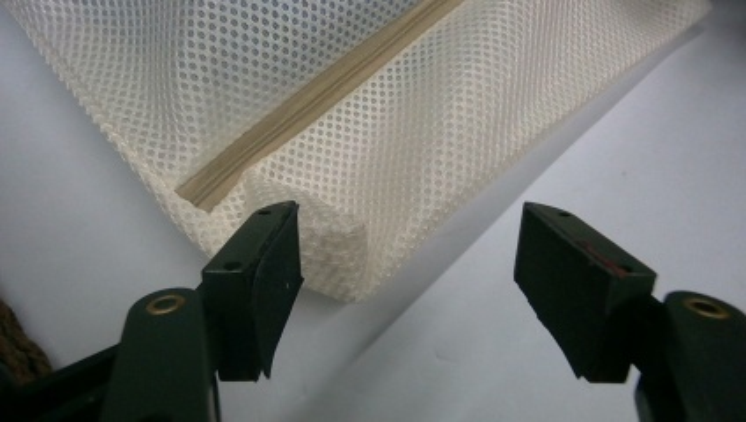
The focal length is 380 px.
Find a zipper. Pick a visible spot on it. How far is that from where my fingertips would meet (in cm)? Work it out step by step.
Where the fingertips would meet: at (407, 233), depth ≈ 11.2 cm
Zipper: at (308, 97), depth ≈ 16.8 cm
Forward = object depth − fingertip depth = 16.8 − 11.2 = 5.6 cm
Right of the fingertips ≈ -3.8 cm
Down from the fingertips ≈ -5.6 cm
Straight-line distance = √(forward² + right² + down²) = √(5.6² + (-3.8)² + (-5.6)²) = 8.8 cm
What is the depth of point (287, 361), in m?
0.14
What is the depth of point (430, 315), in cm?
14.7
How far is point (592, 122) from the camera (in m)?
0.19
